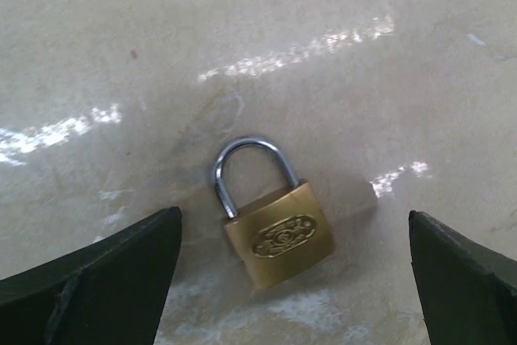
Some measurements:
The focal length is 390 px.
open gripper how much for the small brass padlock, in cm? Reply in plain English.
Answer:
For the small brass padlock, the width is 3.6 centimeters.
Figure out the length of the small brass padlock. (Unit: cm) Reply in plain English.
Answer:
Measured end to end, the small brass padlock is approximately 5.8 centimeters.
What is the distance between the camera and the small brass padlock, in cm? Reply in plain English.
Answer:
Seen from the camera, the small brass padlock lies at a depth of 15.0 centimeters.
